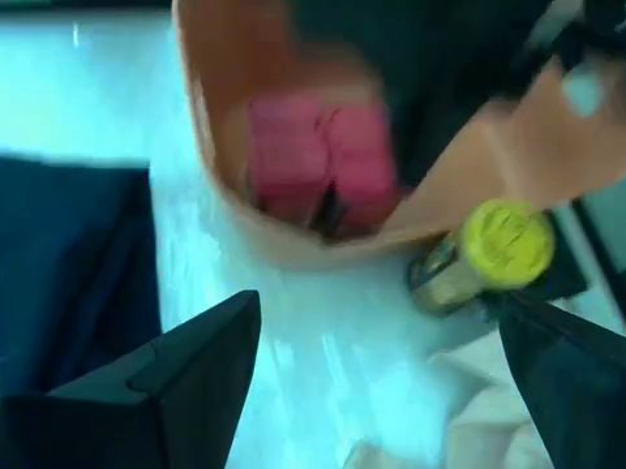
Q1. Should the hand be moved left or right to match up with the navy cloth at 43,279?
A1. left

Q2. I need the approach-axis distance from the fingertips to the navy cloth at 43,279. In inches, please.
A2. 4.6

